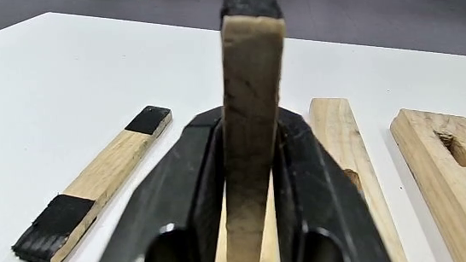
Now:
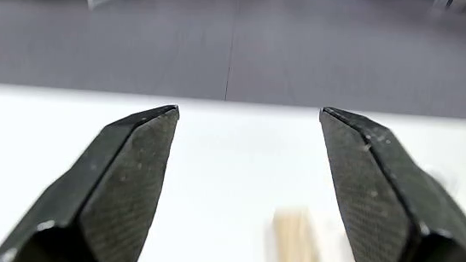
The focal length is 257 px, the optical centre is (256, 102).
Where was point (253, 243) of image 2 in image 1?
hidden
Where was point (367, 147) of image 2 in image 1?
on the gripper
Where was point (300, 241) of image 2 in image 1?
[341, 118]
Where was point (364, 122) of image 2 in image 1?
on the gripper
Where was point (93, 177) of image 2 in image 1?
on the gripper
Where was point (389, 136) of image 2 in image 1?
on the gripper
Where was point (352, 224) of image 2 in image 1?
on the gripper
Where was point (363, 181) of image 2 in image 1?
on the gripper
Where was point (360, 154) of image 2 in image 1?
on the gripper
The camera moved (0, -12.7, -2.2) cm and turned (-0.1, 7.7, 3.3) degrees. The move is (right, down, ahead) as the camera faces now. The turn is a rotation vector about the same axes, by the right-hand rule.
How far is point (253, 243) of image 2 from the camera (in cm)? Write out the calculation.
Same point in image 1: hidden, so can't triangulate
Depth by eye: about 27.0 cm
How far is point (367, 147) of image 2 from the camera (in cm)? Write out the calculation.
Same point in image 1: it moves with the camera, so can't triangulate
Depth by eye: about 6.5 cm
